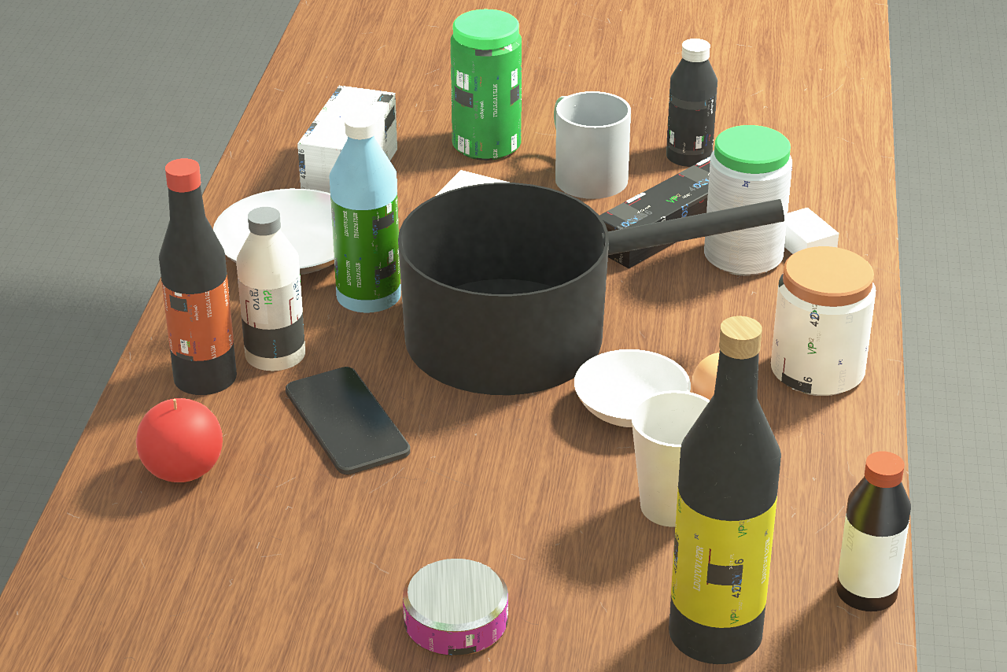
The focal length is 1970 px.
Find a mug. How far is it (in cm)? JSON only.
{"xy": [592, 144], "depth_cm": 210.8}
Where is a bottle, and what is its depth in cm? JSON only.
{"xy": [725, 511], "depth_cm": 147.9}
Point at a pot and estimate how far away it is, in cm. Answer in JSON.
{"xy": [521, 259], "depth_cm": 199.7}
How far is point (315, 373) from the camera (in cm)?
188.8
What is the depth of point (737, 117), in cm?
229.4
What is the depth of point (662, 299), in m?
1.990
